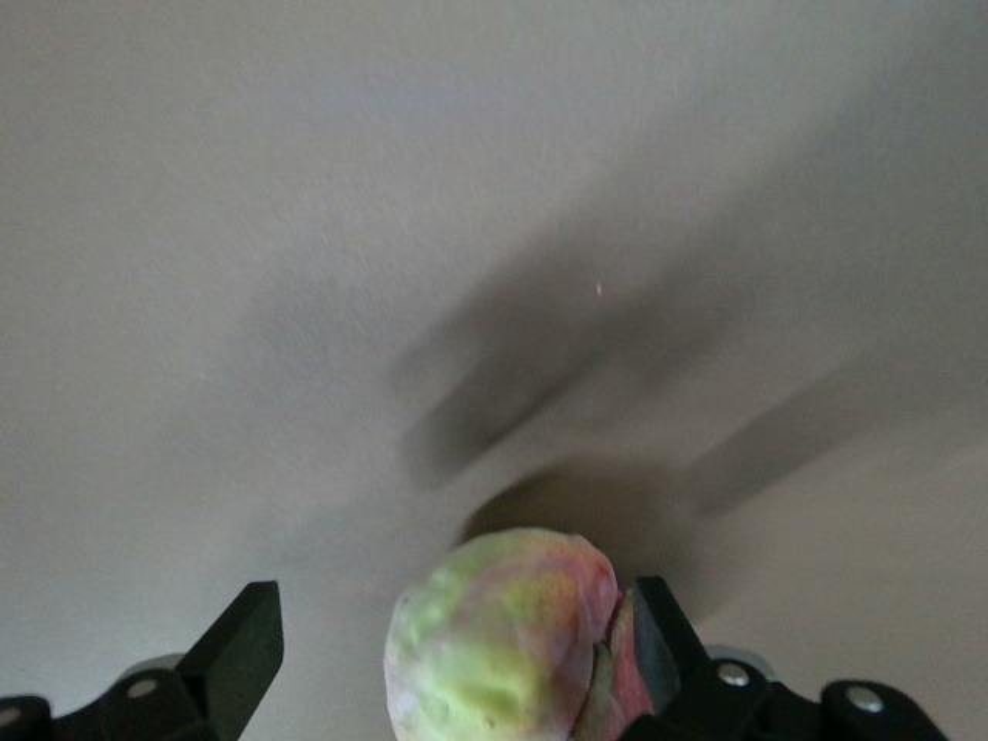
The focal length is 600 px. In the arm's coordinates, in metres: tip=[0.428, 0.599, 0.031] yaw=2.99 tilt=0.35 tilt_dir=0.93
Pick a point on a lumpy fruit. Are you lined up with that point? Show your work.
Lumpy fruit: at (502, 639)
Spot straight below the gripper: (458, 590)
Gap right in the image: about 0.016 m
Gap up in the image: about 0.009 m, after correcting for the viewing angle (in raw pixels, the point is below the landing spot)
Image right, in the arm's axes = (cos(yaw), sin(yaw)) = (cos(2.99), sin(2.99)) = (-0.989, 0.151)
Image up, in the arm's axes = (-sin(yaw), cos(yaw)) = (-0.151, -0.989)
Move = gap right * image right + gap up * image up = 0.016 * (-0.989, 0.151) + 0.009 * (-0.151, -0.989) = (-0.017, -0.006) m
Goal = tip + move = (0.428, 0.599) + (-0.017, -0.006) = (0.411, 0.593) m
Distance to move = sqrt((-0.017)^2 + (-0.006)^2) = 0.018 m
Lined up (within 0.02 m)? 0.018 < 0.02, so yes
